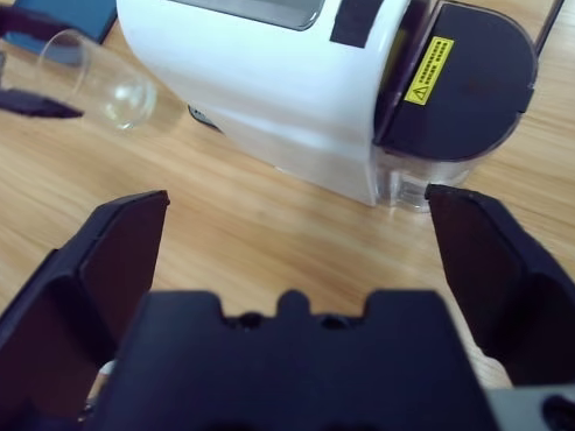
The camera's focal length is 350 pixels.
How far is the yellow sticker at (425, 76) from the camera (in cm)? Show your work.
Actual size ~ 4.6 cm
Endpoints: (414, 103), (443, 38)
Size in the image = sqrt((443 - 414)**2 + (103 - 38)**2) = 71 px
Distance = focal length * actual size / size in the image = 350 * 4.6 / 71 = 22.7 cm
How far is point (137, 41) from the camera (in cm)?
24.2
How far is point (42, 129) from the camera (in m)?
0.520
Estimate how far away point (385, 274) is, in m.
0.351
